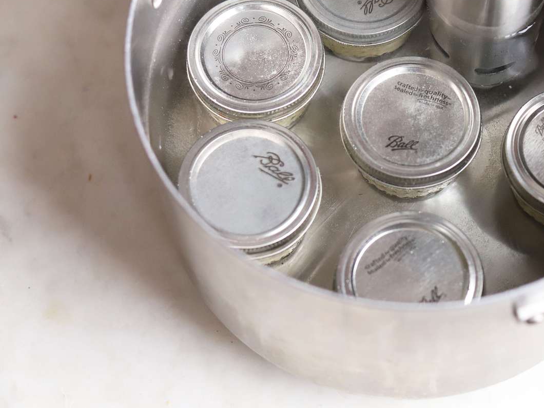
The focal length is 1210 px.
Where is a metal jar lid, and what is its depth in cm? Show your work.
Pixel: (411, 261)
Opposite edges: (340, 258), (480, 264)
Apparent size = √((480 - 340)² + (264 - 258)²) = 140 px
Physical size ≈ 7.4 cm
Distance from the camera = focal length · physical size / apparent size = 1210 · 7.4 / 140 = 64.0 cm
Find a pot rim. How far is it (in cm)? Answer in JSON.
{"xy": [366, 302], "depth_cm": 52.4}
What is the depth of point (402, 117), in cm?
68.1
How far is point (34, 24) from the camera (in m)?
0.768
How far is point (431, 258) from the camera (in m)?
0.635
